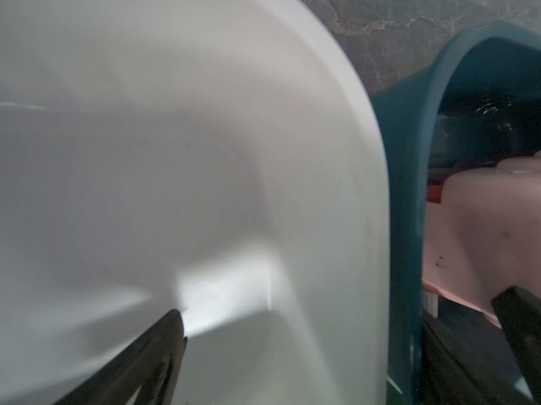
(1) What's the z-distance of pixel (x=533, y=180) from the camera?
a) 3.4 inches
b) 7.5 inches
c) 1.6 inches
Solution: a)
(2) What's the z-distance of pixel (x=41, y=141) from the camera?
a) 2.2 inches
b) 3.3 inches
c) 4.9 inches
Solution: b)
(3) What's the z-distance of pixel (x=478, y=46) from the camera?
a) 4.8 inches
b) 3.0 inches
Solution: b)
